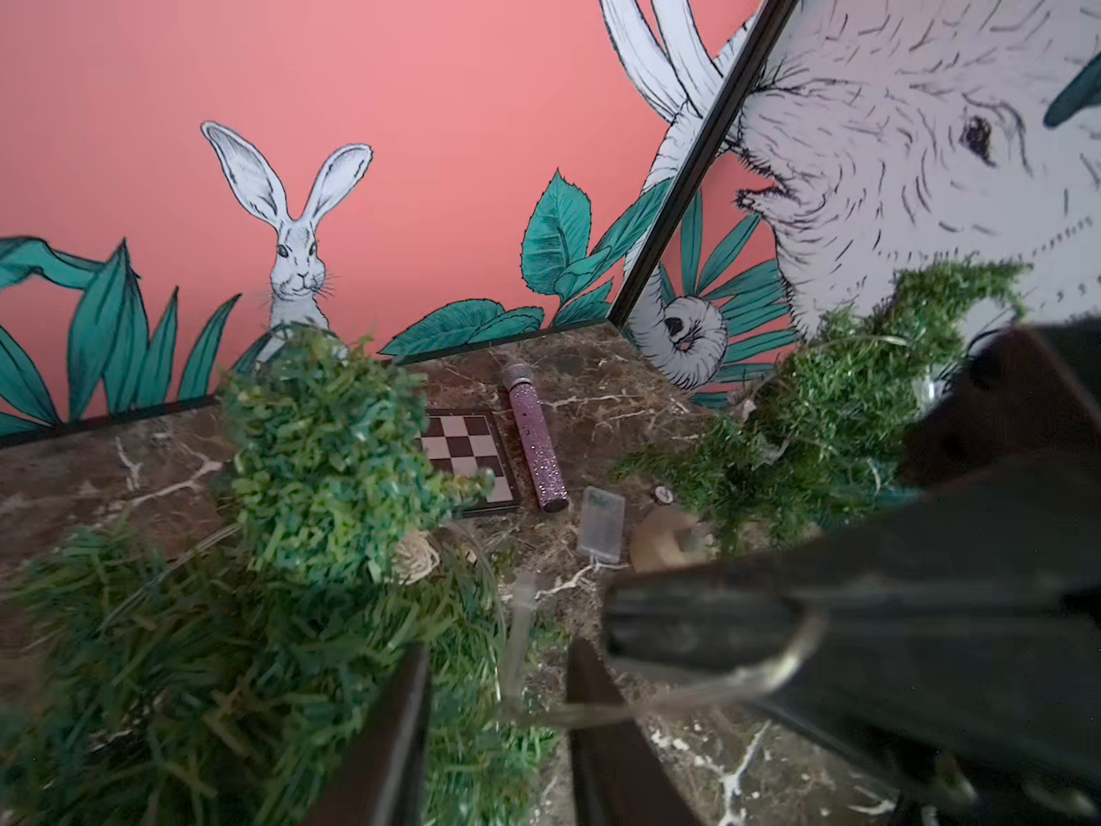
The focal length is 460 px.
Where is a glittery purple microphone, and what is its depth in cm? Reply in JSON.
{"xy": [550, 489], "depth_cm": 58.5}
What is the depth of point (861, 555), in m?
0.073
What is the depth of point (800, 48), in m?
0.681
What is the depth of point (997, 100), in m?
0.537
